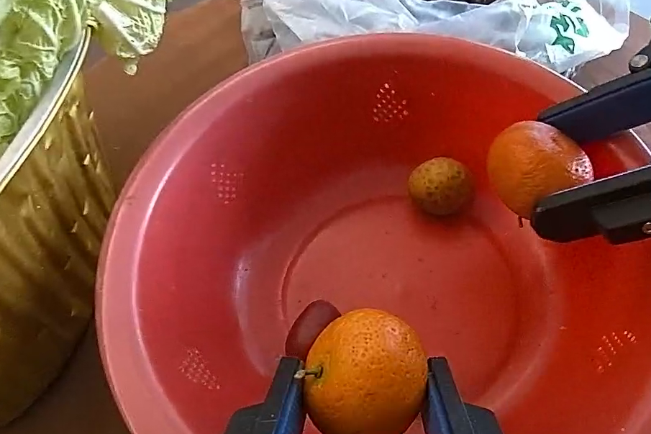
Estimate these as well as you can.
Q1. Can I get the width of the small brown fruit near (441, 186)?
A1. 2.8 centimeters

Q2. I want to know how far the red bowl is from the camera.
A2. 18.4 centimeters

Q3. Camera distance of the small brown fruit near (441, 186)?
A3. 18.0 centimeters

